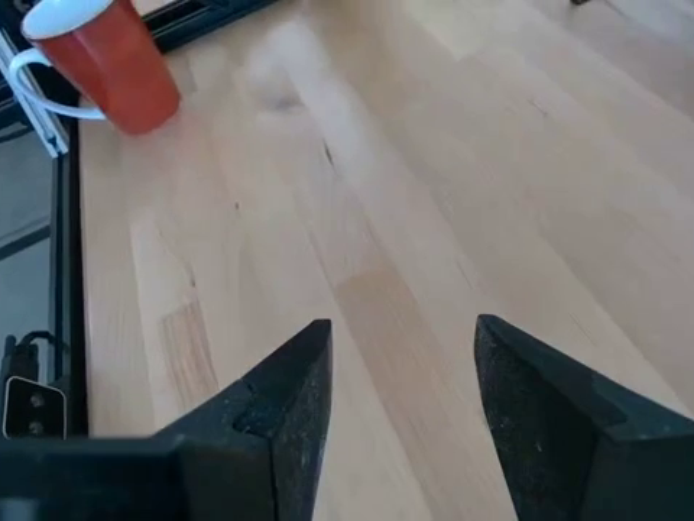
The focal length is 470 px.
The lateral correction needed for the mug is to the left.
The mug is at a depth of 0.404 metres.
To aim directly at the mug, the end effector must shift, in its own camera frame, up.
